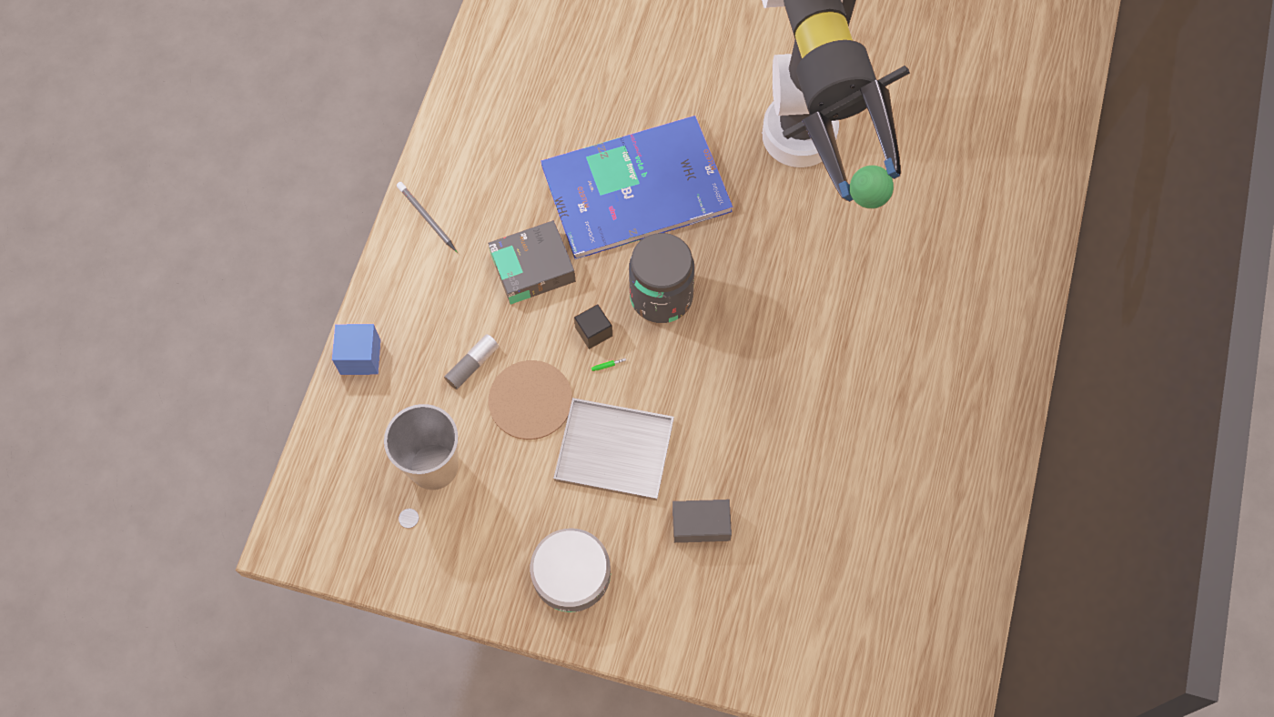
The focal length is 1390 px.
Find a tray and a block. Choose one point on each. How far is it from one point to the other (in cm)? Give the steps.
Tray: at (614, 449), depth ≈ 155.2 cm
Block: at (702, 520), depth ≈ 149.3 cm
Gap across the image ≈ 12.0 cm
Depth gap = 155.2 − 149.3 = 5.9 cm
Total distance = √(gap across the image² + depth gap²) = √(12.0² + 5.9²) = 13.4 cm
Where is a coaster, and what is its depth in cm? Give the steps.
Location: (530, 399)
Opposite edges: (489, 399), (571, 399)
Size in the image = 571 − 489 = 82 px
Real size ≈ 9.4 cm
Depth = focal length × real size ÷ size in the image = 1390 × 9.4 ÷ 82 = 159.3 cm
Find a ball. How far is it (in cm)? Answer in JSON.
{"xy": [871, 186], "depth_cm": 124.5}
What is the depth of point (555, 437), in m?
1.561
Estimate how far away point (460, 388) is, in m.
1.586
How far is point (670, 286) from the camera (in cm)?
152.9
